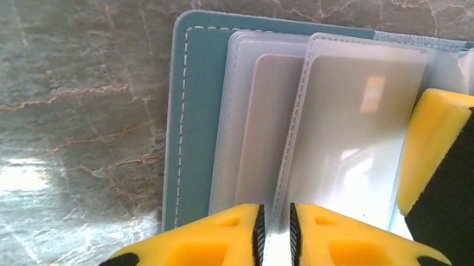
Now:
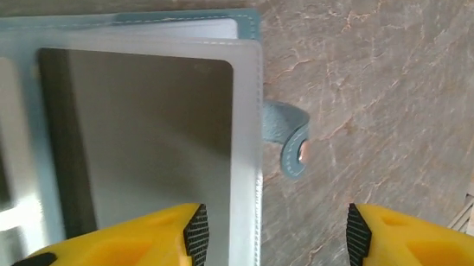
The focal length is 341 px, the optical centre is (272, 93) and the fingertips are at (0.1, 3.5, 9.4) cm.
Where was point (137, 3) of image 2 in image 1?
[459, 34]
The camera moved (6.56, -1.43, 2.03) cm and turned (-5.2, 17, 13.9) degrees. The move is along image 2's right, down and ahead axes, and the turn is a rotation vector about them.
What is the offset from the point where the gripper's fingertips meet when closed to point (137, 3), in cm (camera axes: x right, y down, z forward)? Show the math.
Same point in image 1: (459, 34)
Lens distortion: small
Without the rotation = (459, 34) rotated by (5.2, -17, -13.9) degrees = (326, -19)
Shift in x = 326 − 137 = 189 px
Pixels from centre = 326 − 272 = 54 px
Depth = (focal length × move right − pixels from centre × move ahead) ÷ shift = (341 × 6.56 − 54 × 2.03) ÷ 189 = (2236.96 − 109.62) ÷ 189 = 2127.34 ÷ 189 = 11.3 cm
Right of the camera = (x − centre x) × depth ÷ focal length = (137 − 272) × 11.3 ÷ 341 = -4.5 cm
Down from the camera = (y − centre y) × depth ÷ focal length = (3 − 93) × 11.3 ÷ 341 = -3.0 cm
Offset = (right, down, depth) − fingertips = (-4.5, -3.0, 11.3) − (0.1, 3.5, 9.4) = (-4.6, -6.5, 1.9) cm
Between the fingers? no
